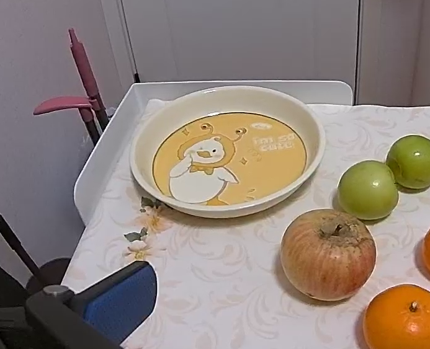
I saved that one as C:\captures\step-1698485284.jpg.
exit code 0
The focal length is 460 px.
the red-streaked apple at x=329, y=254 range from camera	31.7 centimeters
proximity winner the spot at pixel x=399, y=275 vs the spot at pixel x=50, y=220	the spot at pixel x=399, y=275
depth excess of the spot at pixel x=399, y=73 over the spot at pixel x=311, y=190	98.5 centimeters
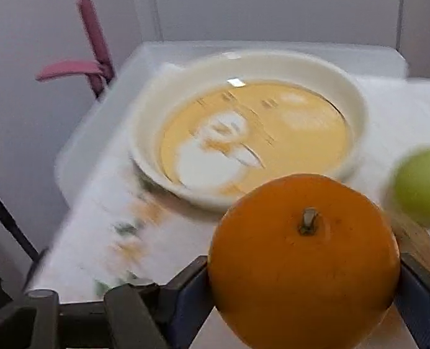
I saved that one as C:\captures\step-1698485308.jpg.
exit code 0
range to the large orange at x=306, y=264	11.8 centimeters
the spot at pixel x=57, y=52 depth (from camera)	107.2 centimeters
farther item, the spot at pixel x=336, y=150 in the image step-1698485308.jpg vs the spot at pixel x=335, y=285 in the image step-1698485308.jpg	the spot at pixel x=336, y=150 in the image step-1698485308.jpg
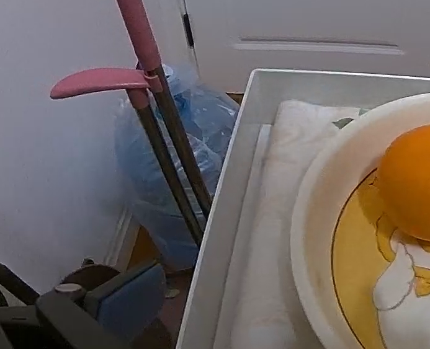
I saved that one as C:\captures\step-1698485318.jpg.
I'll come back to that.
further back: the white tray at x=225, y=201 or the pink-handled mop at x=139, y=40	the pink-handled mop
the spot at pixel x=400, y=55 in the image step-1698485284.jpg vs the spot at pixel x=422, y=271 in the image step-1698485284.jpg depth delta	102.8 centimeters
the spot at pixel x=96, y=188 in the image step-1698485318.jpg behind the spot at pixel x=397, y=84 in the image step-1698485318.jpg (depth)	76.8 centimeters
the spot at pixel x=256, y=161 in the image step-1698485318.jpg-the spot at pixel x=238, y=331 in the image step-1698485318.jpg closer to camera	the spot at pixel x=238, y=331 in the image step-1698485318.jpg
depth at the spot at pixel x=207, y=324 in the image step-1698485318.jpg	19.6 centimeters
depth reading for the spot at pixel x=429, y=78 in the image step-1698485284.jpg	121.7 centimeters
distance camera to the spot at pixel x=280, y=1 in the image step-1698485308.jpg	130.2 centimeters
